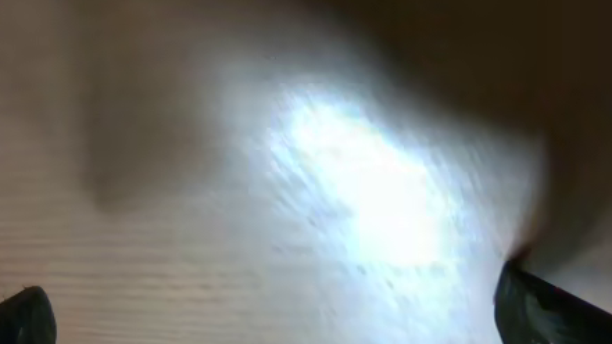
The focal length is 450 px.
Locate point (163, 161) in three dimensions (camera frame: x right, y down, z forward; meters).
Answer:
(-0.032, -0.002, 0.097)

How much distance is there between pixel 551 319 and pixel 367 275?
1.44 inches

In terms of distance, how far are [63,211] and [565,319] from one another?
112mm

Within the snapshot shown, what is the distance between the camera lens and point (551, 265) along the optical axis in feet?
0.31

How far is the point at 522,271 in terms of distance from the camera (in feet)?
0.32

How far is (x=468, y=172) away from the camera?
86mm

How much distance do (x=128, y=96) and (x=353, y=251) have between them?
0.193 ft

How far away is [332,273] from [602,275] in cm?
5.4

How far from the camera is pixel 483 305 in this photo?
10.5cm

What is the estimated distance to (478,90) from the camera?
77 millimetres

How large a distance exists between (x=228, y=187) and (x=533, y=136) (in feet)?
0.20

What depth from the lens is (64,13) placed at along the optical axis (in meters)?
0.08

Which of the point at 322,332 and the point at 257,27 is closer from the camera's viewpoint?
the point at 257,27

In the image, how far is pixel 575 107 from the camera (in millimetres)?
76

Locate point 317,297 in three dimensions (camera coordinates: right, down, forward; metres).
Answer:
(0.003, 0.031, 0.113)

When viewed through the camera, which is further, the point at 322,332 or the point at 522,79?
the point at 322,332

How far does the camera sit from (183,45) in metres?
0.08

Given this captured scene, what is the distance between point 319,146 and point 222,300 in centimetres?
5.7

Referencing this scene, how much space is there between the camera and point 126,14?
7.9 centimetres

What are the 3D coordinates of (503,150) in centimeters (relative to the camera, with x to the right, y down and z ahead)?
(3.5, -0.4, 8.2)

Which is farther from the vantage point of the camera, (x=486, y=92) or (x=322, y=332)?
(x=322, y=332)
